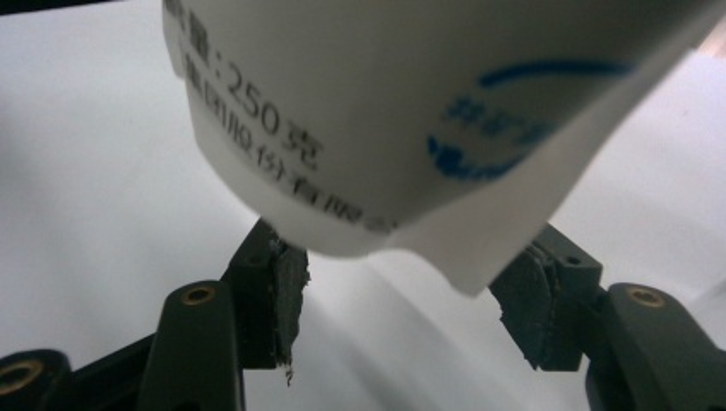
- How far does pixel <492, 386> lie from the point of view of this shot?
1: 6.2 cm
2: 11.6 cm
- 2
- distance camera pixel <656, 324>
1: 5.7 cm
2: 2.7 cm
- 1
- Checking: how far is pixel <165, 269> from my camera right now?
1: 6.8 cm
2: 13.5 cm
3: 9.6 cm
- 2
